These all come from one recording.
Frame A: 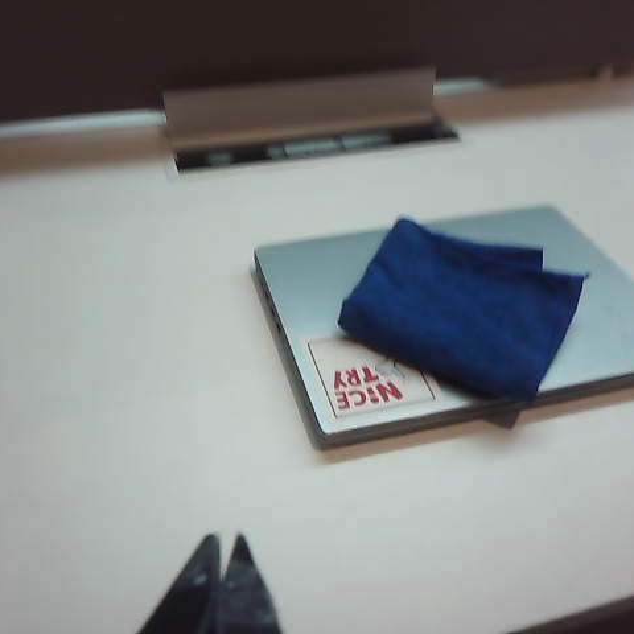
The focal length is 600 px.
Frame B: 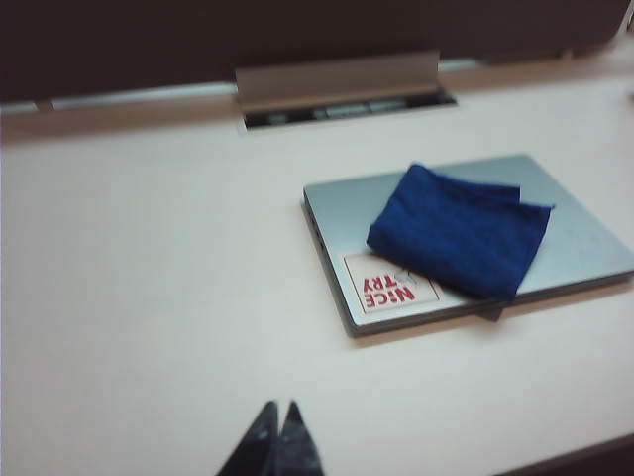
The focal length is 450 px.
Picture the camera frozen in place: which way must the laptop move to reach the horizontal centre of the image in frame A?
left
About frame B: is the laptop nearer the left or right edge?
right
